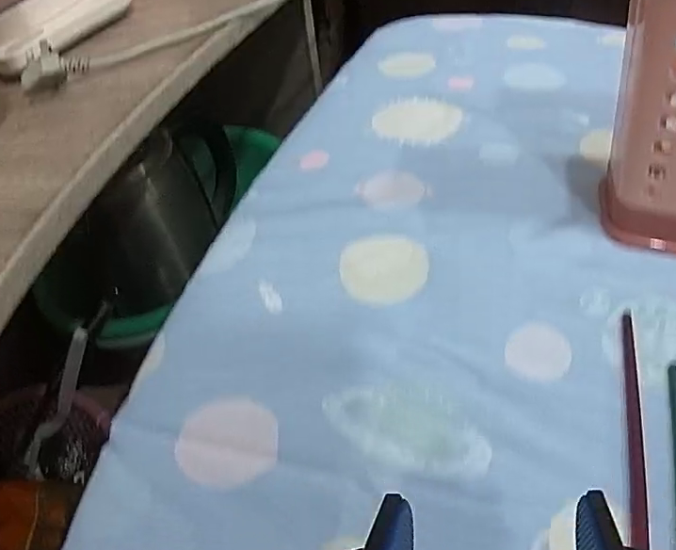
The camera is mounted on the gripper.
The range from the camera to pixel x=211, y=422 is 25.1 cm.
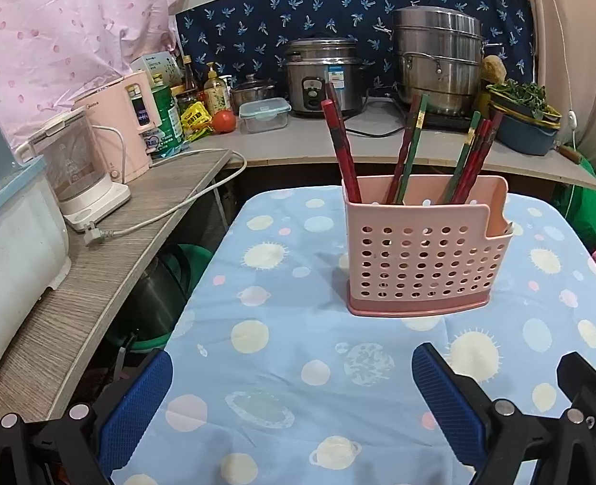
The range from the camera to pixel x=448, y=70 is 61.6 cm.
